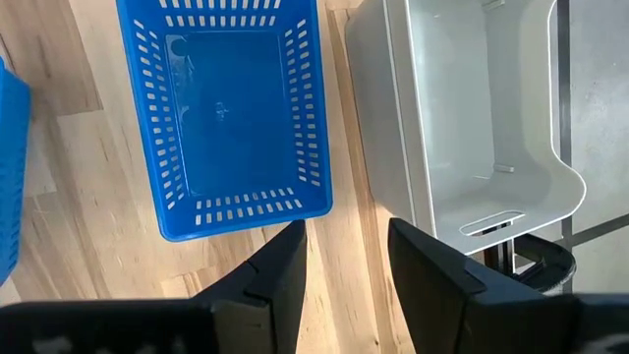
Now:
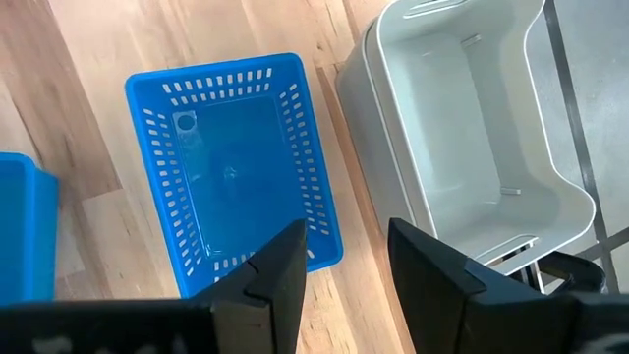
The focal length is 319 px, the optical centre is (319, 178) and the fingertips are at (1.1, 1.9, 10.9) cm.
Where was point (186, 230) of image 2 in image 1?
[170, 162]
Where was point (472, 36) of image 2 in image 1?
[495, 0]
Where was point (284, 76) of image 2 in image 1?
[293, 9]
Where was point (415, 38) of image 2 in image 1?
out of view
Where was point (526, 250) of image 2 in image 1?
[506, 227]
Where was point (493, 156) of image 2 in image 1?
[493, 132]
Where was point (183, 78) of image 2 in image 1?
out of view
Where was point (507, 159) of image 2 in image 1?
[506, 136]
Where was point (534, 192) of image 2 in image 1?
[527, 171]
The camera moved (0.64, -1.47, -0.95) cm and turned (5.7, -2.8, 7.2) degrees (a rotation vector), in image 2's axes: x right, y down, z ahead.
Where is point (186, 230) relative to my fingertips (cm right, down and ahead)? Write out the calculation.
Match in image 1: (170, 162)
Lens distortion: small
Corrected for the turn = (170, 162) rotated by (-5.7, 2.8, -7.2) degrees = (189, 211)
Shift in y = 211 - 230 = -19 px
Pixels from centre = 211 - 178 = 33 px
Depth = (focal length × move down - pixels from centre × move ahead) / shift = (319 × (-1.47) - 33 × (-0.95)) / (-19) = (-468.93 - (-31.35)) / (-19) = -437.58 / (-19) = 23.0 cm
Right of the camera = (x - centre x) × depth / focal length = (186 - 319) × 23.0 / 319 = -9.6 cm
Down from the camera = (y - centre y) × depth / focal length = (230 - 178) × 23.0 / 319 = 3.7 cm
Offset = (right, down, depth) - fingertips = (-9.6, 3.7, 23.0) - (1.1, 1.9, 10.9) = (-10.7, 1.8, 12.1) cm
Between the fingers? no
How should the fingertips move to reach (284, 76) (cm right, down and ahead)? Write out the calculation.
Match in image 1: (293, 9)
Lens distortion: small
Corrected for the turn = (293, 9) rotated by (-5.7, 2.8, -7.2) degrees = (291, 52)
Shift in y = 52 - 76 = -24 px
Pixels from centre = 52 - 178 = -126 px
Depth = (focal length × move down - pixels from centre × move ahead) / shift = (319 × (-1.47) - (-126) × (-0.95)) / (-24) = (-468.93 - 119.7) / (-24) = -588.63 / (-24) = 24.5 cm
Right of the camera = (x - centre x) × depth / focal length = (284 - 319) × 24.5 / 319 = -2.7 cm
Down from the camera = (y - centre y) × depth / focal length = (76 - 178) × 24.5 / 319 = -7.8 cm
Offset = (right, down, depth) - fingertips = (-2.7, -7.8, 24.5) - (1.1, 1.9, 10.9) = (-3.8, -9.7, 13.6) cm
Between the fingers? no
